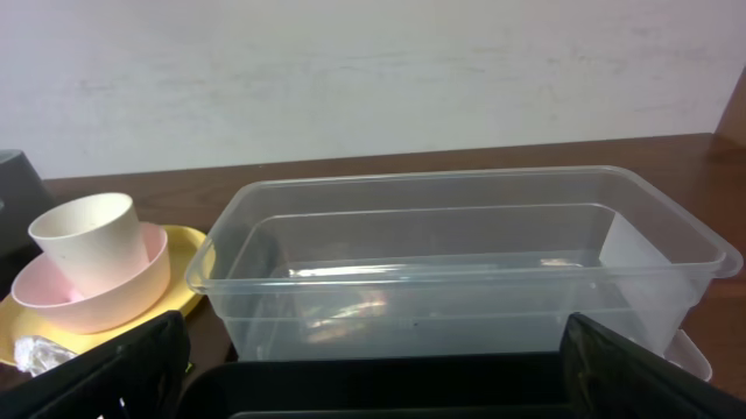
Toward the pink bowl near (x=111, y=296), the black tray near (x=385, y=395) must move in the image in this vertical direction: up.
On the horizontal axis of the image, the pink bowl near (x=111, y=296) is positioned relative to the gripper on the left.
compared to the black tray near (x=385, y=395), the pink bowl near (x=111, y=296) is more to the left in this shot.
